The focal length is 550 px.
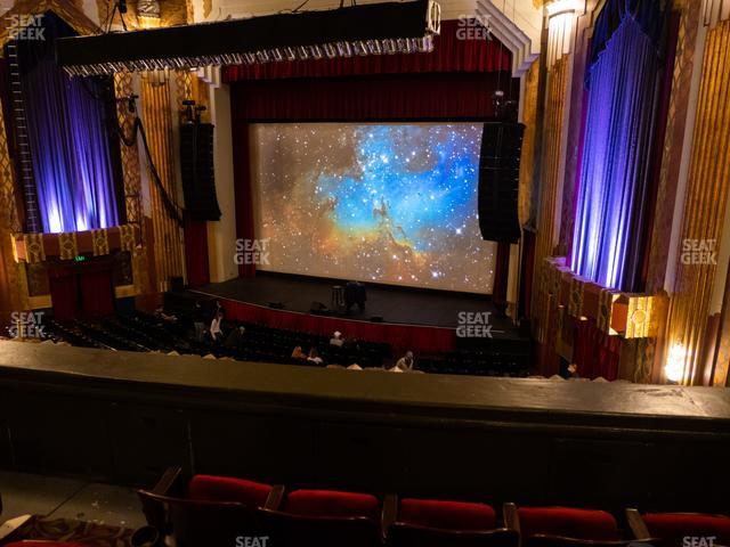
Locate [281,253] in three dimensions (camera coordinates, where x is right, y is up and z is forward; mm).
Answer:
(-2045, 487, 13398)

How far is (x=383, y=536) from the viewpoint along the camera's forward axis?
180 cm

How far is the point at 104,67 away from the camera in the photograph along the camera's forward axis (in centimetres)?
747

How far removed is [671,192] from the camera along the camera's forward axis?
5.77 meters

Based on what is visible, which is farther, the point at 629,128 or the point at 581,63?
the point at 581,63

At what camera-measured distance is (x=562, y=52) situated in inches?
326

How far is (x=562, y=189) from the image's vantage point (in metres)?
8.43

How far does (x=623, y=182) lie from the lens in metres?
6.65

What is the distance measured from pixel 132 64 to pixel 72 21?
17.1 ft

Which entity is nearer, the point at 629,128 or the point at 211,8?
the point at 629,128

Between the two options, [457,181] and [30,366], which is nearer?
[30,366]

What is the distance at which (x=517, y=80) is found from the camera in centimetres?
1002

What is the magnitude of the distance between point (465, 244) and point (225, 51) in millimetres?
6457

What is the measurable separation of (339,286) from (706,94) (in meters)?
7.26

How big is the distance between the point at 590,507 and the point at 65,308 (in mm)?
11818

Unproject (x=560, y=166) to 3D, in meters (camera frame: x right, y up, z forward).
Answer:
(3.02, 1.64, 8.47)

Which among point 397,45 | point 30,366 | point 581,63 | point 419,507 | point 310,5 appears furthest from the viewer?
point 310,5

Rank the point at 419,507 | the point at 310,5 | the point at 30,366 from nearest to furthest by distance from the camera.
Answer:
1. the point at 419,507
2. the point at 30,366
3. the point at 310,5

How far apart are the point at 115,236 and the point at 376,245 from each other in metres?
5.61

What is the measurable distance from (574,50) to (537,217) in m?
2.68

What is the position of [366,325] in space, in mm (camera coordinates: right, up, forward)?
(32, -956, 10117)

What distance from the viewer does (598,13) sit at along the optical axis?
7.28 m

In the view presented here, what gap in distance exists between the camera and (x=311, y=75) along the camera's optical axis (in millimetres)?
11102
